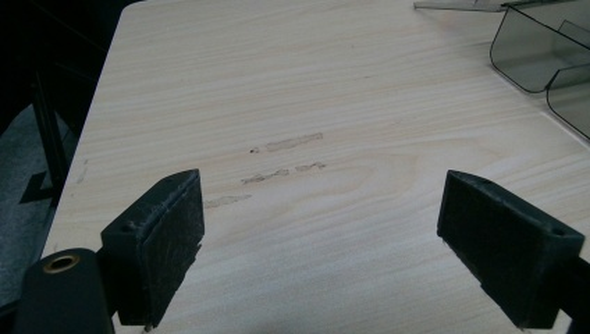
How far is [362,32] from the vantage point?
0.31m

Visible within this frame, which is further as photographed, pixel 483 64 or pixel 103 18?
pixel 103 18

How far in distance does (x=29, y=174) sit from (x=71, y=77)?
39.4 centimetres

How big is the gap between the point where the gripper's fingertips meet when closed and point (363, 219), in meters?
0.07

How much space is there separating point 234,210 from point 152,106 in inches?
5.15

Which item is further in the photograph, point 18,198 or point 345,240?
point 18,198

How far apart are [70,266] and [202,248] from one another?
0.11 meters

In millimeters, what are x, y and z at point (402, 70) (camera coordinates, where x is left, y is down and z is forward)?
(-93, -84, 259)

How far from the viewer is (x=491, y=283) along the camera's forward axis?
8.0 cm

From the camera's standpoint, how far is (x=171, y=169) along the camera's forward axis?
201 millimetres

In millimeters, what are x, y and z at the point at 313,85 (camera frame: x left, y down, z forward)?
(-16, -68, 253)

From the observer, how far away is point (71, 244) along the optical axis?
0.17 metres

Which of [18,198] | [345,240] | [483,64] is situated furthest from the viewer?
[18,198]

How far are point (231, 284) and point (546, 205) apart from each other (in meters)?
0.18

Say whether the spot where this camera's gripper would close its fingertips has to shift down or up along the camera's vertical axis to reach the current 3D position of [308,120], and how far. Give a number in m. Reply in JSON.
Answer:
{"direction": "up", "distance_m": 0.042}

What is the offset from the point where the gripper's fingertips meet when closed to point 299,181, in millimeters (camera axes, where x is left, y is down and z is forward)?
(7, 1, 75)

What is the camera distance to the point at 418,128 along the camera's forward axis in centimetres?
21.3

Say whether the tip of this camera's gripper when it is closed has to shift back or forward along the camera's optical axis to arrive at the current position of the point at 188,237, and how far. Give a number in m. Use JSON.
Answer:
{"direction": "back", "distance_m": 0.028}

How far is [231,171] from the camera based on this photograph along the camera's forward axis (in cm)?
19.7

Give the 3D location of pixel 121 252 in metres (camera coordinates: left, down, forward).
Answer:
(0.036, 0.018, 0.062)

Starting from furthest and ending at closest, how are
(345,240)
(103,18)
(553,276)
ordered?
1. (103,18)
2. (345,240)
3. (553,276)

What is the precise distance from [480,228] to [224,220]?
13.0 cm

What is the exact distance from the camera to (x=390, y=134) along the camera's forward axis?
211 mm

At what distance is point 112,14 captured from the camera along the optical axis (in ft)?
2.79

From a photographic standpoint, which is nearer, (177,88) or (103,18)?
(177,88)

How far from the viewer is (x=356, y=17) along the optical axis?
12.94 inches

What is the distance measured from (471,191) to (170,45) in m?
0.32
